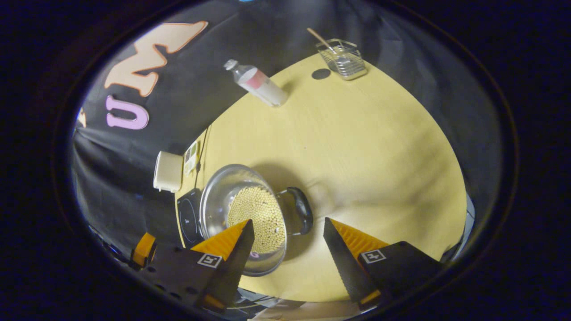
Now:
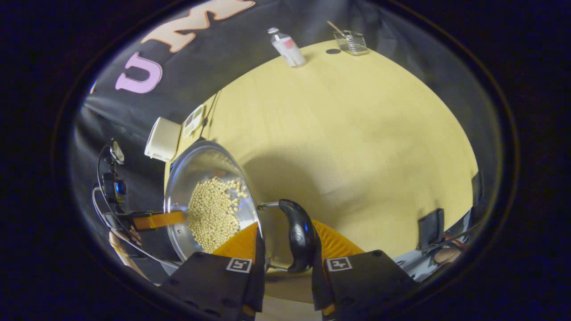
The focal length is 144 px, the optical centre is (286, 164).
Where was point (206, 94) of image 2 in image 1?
[197, 128]
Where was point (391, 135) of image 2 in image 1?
[381, 228]
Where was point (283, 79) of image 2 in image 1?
[264, 121]
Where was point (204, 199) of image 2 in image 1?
hidden
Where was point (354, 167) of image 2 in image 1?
[325, 259]
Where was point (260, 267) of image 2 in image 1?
on the gripper
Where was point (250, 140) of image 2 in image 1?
[234, 203]
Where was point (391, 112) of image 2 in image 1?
[394, 191]
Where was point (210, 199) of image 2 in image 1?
hidden
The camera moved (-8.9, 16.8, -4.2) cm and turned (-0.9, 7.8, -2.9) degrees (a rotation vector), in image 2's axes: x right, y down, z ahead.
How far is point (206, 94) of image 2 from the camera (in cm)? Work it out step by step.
Match in image 1: (197, 128)
Lens distortion: too large to triangulate
Estimated depth ~ 54.4 cm
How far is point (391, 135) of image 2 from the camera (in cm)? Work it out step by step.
Match in image 1: (381, 228)
Lens distortion: too large to triangulate
Estimated depth ~ 21.4 cm
